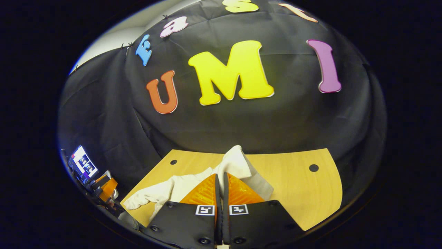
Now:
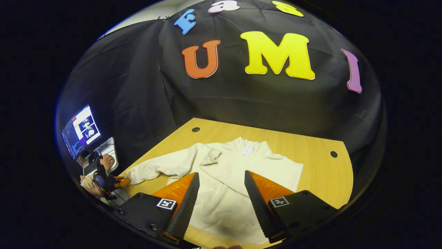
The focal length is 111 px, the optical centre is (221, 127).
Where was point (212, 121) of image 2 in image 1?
[187, 152]
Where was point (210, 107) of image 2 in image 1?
[182, 138]
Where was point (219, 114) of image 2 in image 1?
[191, 145]
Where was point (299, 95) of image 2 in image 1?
[261, 117]
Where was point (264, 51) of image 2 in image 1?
[213, 76]
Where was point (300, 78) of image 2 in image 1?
[258, 98]
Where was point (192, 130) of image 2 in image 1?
[171, 162]
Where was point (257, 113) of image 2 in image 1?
[224, 140]
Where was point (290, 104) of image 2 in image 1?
[254, 127]
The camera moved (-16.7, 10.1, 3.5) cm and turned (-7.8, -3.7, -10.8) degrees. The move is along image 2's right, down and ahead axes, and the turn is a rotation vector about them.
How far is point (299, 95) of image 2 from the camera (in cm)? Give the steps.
Match in image 1: (261, 117)
Lens distortion: too large to triangulate
Depth ≈ 45.0 cm
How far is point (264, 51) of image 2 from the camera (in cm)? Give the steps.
Match in image 1: (213, 76)
Lens distortion: too large to triangulate
Depth ≈ 40.9 cm
